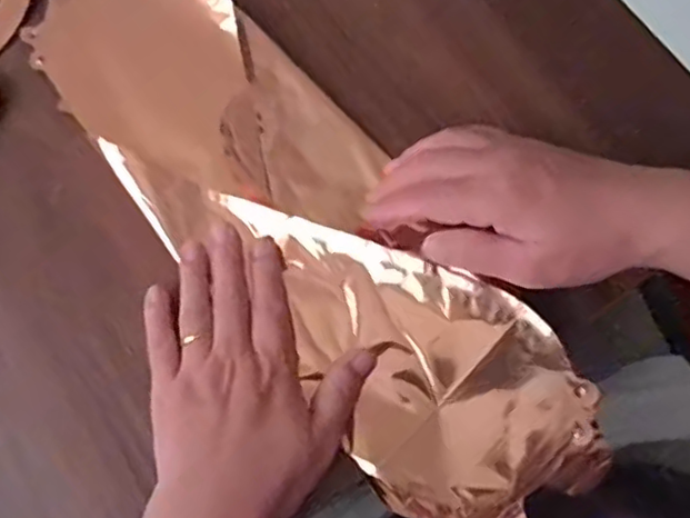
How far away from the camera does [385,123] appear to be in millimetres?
432

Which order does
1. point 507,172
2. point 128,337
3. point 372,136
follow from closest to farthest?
1. point 507,172
2. point 128,337
3. point 372,136

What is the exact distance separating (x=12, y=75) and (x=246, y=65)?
0.473 ft

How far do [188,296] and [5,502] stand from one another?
0.14 meters

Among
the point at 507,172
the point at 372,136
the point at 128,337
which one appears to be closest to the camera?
the point at 507,172

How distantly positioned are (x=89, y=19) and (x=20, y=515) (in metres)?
0.29

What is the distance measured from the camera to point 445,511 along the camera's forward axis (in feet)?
1.17

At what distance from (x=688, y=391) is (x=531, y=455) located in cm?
34.2

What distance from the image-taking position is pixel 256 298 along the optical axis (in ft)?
1.24

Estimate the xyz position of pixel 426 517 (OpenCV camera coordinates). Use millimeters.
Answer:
(41, 132, 357)

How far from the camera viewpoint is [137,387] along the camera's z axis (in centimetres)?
38.0

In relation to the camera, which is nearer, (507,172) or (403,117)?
(507,172)

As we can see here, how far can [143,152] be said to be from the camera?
0.42 meters

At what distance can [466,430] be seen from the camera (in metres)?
0.37

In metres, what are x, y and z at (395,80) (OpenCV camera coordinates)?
(0.031, -0.112, 0.445)

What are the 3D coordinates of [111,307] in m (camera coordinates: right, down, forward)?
(-0.131, 0.028, 0.391)

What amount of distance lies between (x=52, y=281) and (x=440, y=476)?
238mm

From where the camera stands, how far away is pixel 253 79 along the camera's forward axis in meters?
0.42

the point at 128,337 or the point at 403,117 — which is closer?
the point at 128,337

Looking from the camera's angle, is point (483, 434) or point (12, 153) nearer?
point (483, 434)

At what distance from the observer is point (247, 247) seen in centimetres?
39.6

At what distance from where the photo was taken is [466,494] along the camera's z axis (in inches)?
14.16

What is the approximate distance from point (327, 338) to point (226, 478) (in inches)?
3.84
